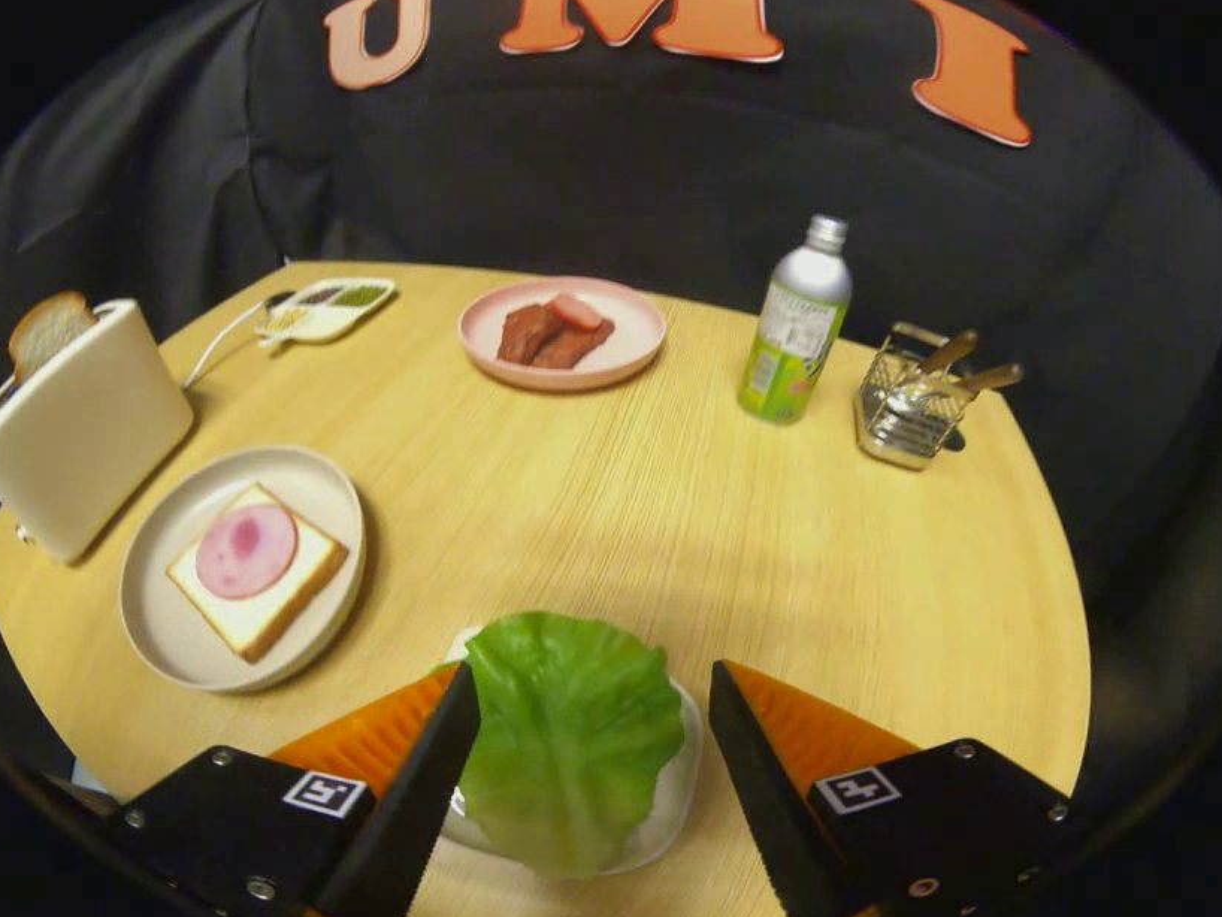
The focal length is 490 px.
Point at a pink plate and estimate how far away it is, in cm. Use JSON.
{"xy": [614, 362], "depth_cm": 43.0}
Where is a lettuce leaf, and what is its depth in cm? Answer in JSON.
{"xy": [580, 728], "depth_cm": 18.3}
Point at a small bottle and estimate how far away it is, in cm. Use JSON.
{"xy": [805, 302], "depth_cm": 29.5}
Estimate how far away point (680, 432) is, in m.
0.376
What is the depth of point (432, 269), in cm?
61.7
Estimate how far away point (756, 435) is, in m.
0.375
